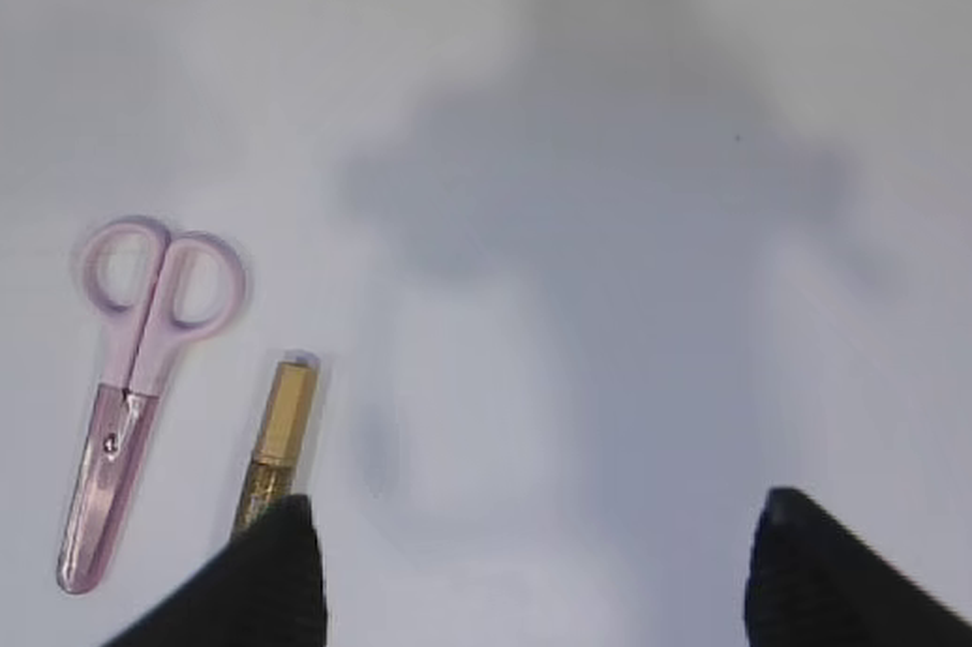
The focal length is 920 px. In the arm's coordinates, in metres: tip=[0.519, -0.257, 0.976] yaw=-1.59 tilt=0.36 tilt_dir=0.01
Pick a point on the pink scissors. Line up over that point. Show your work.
Pink scissors: at (136, 398)
Spot straight below the gripper: (528, 363)
Error right in the image ≈ -0.127 m
Error up in the image ≈ -0.010 m
Image right, in the arm's axes = (cos(yaw), sin(yaw)) = (cos(-1.59), sin(-1.59)) = (-0.019, -1.000)
Image up, in the arm's axes = (-sin(yaw), cos(yaw)) = (1.000, -0.019)
Move = error right × image right + error up × image up = -0.127 × (-0.019, -1.000) + (-0.010) × (1.000, -0.019) = (-0.008, 0.127) m
New position = tip + move = (0.519, -0.257) + (-0.008, 0.127) = (0.511, -0.130) m
Length of the move = √((-0.008)² + 0.127²) = 0.127 m
Lined up before the move (within 0.02 m)? 0.127 ≥ 0.02, so no
